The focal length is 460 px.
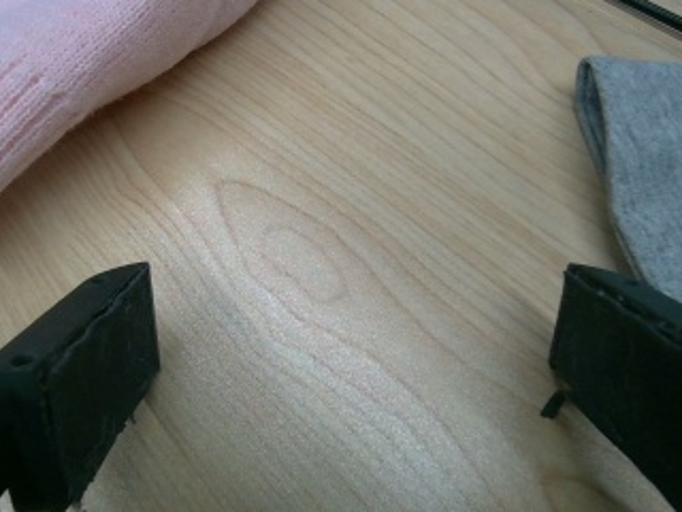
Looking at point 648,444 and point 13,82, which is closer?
point 648,444

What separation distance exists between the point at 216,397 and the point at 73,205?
0.064m

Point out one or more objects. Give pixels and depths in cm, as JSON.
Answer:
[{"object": "pink beanie", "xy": [22, 97], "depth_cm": 10.4}]

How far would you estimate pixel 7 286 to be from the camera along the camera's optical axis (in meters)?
0.104

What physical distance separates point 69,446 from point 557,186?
12.1 cm

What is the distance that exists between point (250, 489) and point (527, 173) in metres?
0.102

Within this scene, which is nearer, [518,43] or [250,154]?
[250,154]

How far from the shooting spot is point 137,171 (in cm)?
12.1

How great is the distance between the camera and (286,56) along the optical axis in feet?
0.476

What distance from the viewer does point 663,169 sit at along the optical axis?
11.8 cm

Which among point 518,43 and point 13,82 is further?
point 518,43

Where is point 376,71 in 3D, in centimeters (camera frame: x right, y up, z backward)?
(1.1, 5.7, -14.3)

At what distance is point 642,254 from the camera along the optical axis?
109mm

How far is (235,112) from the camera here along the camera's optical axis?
0.133 metres

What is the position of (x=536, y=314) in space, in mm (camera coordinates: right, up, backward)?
(44, -13, -107)

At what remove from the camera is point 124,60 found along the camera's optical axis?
0.381 ft

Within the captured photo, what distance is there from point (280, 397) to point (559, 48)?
0.137 metres

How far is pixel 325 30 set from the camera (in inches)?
5.95
